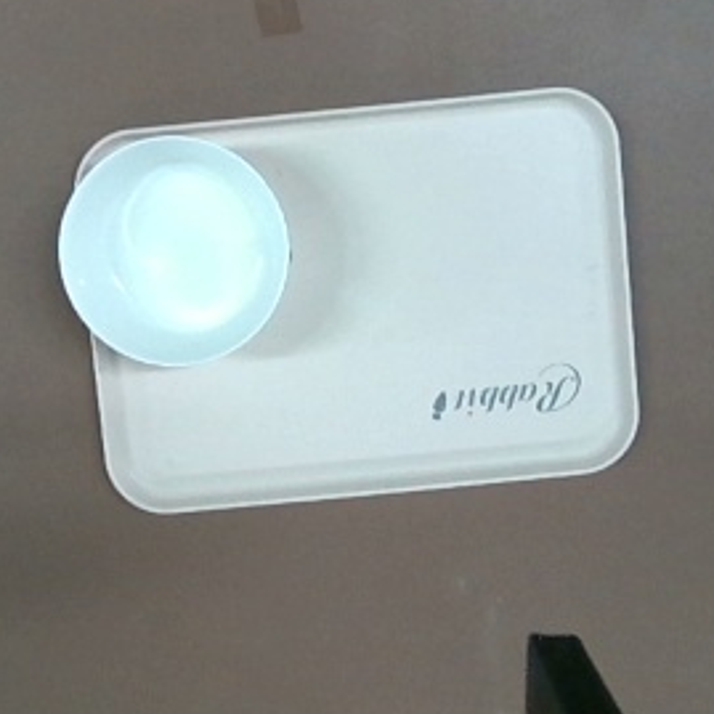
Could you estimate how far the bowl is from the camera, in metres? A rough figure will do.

0.57 m

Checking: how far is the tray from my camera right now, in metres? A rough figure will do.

0.59 m

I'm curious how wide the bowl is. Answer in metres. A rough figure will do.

0.12 m

